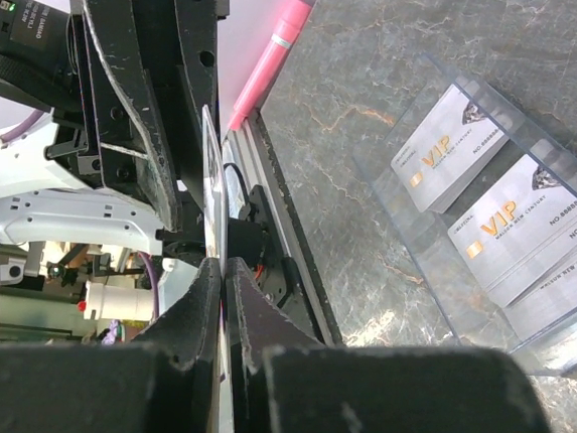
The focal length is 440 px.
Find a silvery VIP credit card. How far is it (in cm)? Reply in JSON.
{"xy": [455, 138], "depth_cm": 31.1}
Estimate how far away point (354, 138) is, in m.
0.463
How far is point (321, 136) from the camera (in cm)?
52.8
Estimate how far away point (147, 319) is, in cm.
107.4
